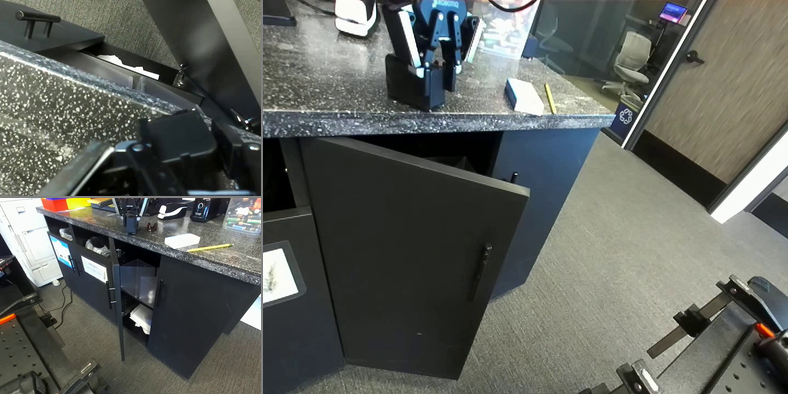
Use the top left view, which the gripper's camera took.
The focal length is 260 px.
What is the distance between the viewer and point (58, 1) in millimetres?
992

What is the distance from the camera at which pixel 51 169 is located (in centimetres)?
21.1

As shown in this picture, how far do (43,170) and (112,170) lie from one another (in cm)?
11.9

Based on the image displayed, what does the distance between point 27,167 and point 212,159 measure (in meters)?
0.153

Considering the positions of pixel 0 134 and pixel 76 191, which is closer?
pixel 76 191

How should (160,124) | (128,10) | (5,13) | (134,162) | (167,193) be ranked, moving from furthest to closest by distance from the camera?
(128,10) > (5,13) > (160,124) > (134,162) > (167,193)

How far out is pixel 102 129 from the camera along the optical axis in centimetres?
20.0

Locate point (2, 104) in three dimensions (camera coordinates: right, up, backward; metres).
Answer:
(-0.099, -0.005, -0.201)

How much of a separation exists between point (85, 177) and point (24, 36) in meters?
0.294

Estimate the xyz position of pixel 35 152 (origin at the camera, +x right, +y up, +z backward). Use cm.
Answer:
(-7.6, -4.4, -20.8)

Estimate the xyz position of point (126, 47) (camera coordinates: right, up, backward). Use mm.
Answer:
(-16, 198, -1022)

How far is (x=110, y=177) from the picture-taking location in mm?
116

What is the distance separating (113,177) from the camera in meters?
0.116

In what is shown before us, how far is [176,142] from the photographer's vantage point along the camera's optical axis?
0.137 metres

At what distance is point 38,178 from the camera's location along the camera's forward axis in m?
0.214

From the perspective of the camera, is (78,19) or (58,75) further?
(78,19)

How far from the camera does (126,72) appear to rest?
0.584m

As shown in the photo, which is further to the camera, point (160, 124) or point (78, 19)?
point (78, 19)

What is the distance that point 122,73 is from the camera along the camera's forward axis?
0.576m

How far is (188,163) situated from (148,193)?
0.048 metres

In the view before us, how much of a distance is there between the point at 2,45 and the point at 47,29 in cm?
22.2

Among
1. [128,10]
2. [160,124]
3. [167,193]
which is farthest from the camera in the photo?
[128,10]

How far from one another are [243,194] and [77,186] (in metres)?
0.064
